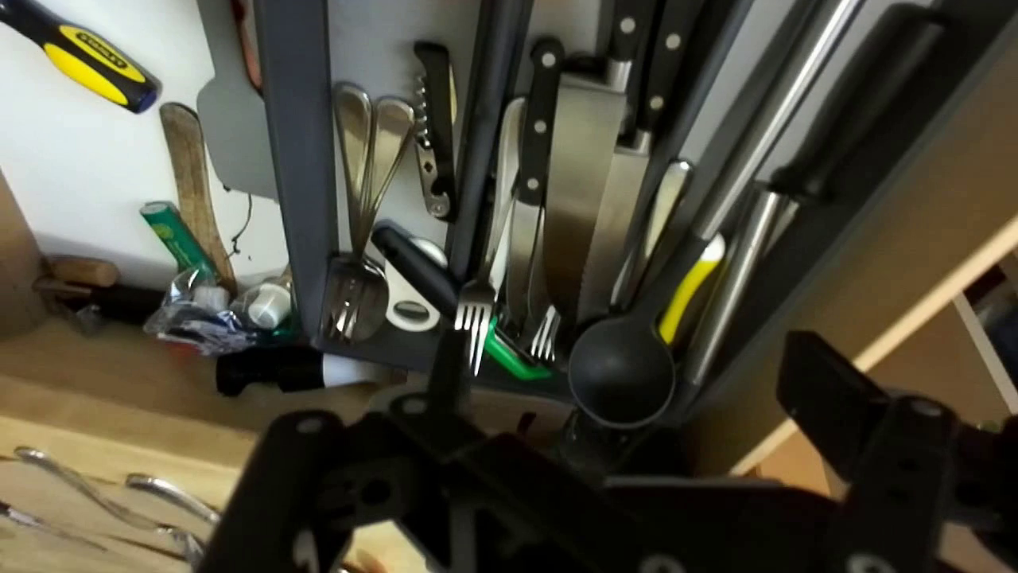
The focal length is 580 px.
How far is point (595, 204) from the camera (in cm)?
37.8
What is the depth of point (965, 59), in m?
0.272
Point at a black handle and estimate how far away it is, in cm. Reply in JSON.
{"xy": [549, 52], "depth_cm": 31.8}
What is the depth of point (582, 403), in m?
0.458
